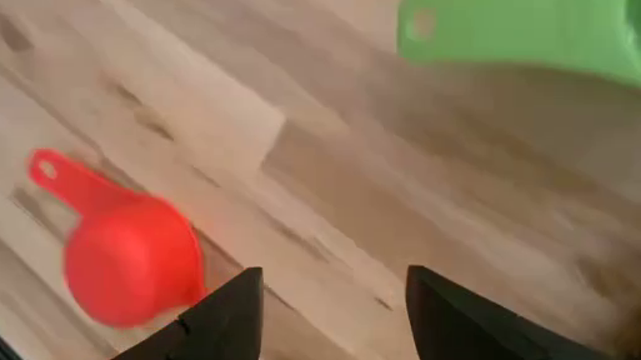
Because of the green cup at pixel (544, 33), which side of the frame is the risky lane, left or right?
right
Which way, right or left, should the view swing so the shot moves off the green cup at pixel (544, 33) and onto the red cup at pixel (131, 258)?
left
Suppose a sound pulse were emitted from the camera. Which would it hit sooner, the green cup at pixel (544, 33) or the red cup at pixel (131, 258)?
the green cup
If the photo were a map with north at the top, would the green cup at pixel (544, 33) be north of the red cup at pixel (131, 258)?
yes
